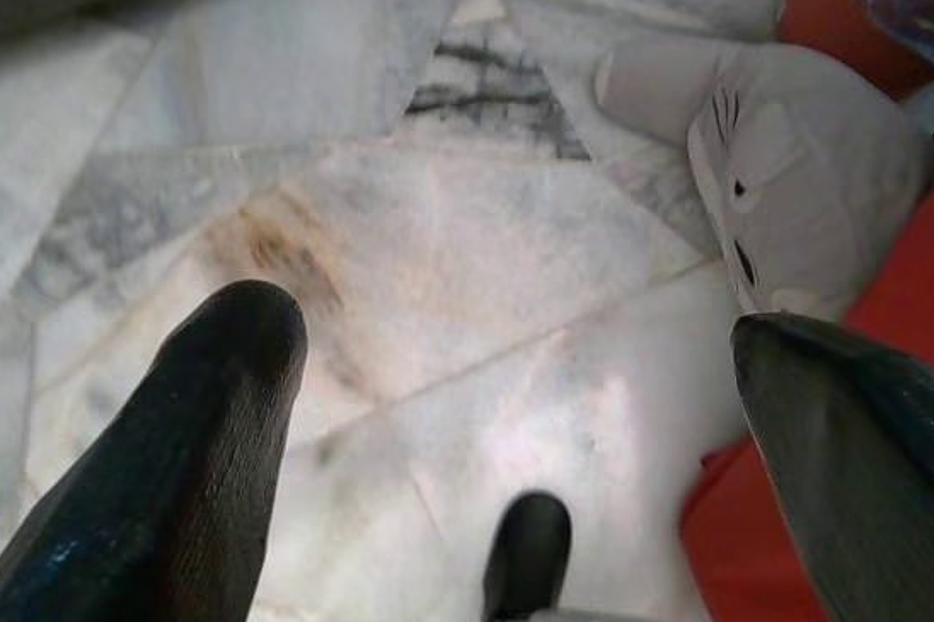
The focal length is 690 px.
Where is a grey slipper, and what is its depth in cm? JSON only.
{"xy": [791, 183], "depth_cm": 53.4}
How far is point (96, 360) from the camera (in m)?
0.675
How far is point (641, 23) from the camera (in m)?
0.771
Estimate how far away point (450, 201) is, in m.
0.716
